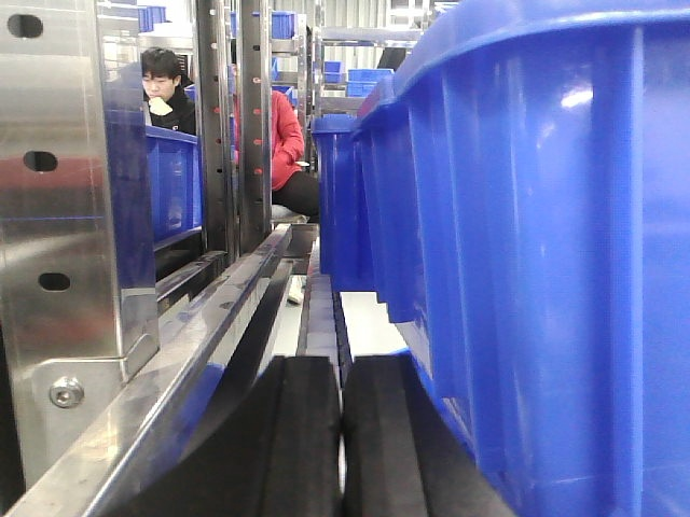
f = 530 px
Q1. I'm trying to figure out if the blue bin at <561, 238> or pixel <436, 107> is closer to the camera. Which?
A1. the blue bin at <561, 238>

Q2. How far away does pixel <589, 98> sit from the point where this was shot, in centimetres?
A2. 14.1 centimetres

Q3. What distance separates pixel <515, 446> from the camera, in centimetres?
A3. 18.1 centimetres

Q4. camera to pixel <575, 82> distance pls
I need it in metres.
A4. 0.140 metres

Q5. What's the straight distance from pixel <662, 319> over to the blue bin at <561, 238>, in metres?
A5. 0.040 metres

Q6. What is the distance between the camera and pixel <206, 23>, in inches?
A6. 33.0 inches

